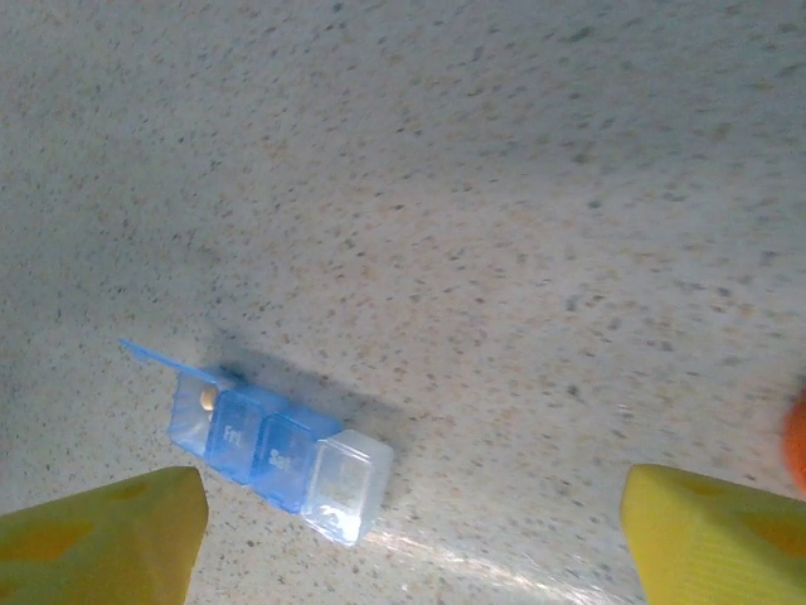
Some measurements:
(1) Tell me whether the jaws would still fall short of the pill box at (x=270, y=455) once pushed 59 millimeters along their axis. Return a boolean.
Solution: True
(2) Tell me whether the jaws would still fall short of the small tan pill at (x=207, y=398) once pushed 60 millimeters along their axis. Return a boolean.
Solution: True
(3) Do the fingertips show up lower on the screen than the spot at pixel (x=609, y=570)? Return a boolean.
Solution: False.
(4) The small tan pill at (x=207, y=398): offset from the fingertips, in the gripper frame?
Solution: Left 10 centimeters, down 8 centimeters and forward 13 centimeters.
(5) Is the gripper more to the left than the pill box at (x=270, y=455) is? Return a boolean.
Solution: False
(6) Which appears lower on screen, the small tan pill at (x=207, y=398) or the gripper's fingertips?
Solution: The gripper's fingertips.
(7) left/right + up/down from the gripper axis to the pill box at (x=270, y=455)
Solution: Left 6 centimeters and down 8 centimeters.
